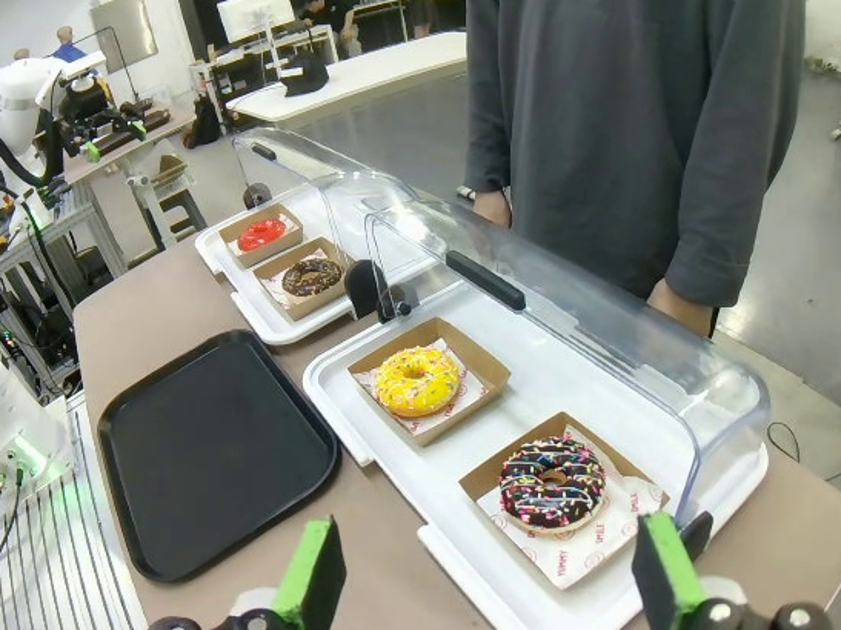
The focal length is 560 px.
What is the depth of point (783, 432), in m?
1.407
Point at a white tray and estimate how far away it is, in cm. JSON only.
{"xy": [552, 626], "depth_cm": 40.1}
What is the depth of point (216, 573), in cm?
47.9
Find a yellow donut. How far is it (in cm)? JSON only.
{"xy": [420, 377], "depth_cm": 60.0}
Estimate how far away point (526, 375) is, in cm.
62.2
